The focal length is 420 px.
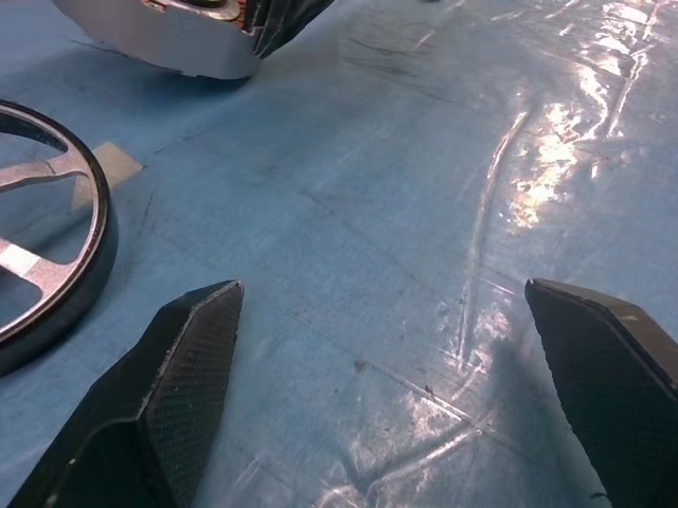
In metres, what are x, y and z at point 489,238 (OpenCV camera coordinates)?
(0.049, -0.005, 0.134)

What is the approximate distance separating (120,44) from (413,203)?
0.13m

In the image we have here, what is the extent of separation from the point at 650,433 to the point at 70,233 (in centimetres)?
15.1

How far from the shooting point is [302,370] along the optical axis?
103 mm

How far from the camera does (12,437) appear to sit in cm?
8.9

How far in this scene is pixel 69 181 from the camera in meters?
0.14

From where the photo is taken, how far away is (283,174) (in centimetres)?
15.0

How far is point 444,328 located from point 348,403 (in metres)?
0.03

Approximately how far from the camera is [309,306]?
11.5cm

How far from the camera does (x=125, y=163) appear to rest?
154mm

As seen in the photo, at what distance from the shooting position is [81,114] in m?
0.17

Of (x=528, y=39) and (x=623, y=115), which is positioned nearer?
(x=623, y=115)

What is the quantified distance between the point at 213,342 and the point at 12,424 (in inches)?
2.02

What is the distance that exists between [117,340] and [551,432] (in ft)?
0.36

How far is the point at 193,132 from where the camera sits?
0.547 ft

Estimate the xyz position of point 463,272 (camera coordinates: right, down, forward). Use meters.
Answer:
(0.037, 0.005, 0.125)

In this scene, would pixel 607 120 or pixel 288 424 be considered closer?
pixel 288 424

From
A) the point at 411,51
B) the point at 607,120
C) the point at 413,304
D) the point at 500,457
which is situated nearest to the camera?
the point at 500,457

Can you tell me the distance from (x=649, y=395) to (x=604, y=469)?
0.066 feet

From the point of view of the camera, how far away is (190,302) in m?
0.08

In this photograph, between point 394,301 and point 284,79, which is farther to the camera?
point 284,79

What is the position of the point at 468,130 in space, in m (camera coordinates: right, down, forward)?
(0.054, -0.052, 0.173)

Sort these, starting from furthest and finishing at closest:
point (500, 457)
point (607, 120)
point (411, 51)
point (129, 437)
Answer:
1. point (411, 51)
2. point (607, 120)
3. point (500, 457)
4. point (129, 437)
